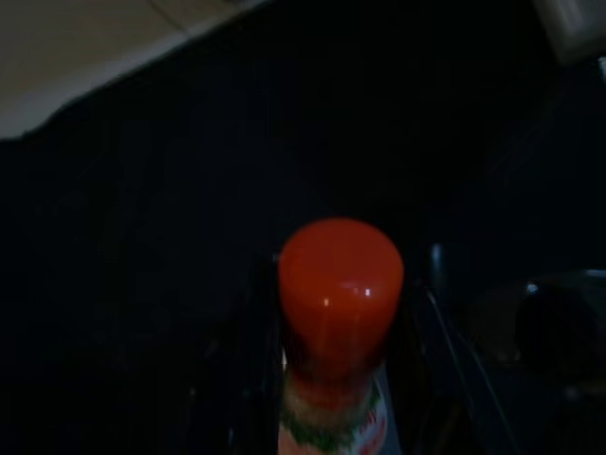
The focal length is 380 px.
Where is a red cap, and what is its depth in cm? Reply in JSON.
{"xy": [339, 269], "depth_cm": 7.4}
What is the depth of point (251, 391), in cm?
6.4
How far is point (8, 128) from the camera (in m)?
0.496
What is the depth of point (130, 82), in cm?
52.1
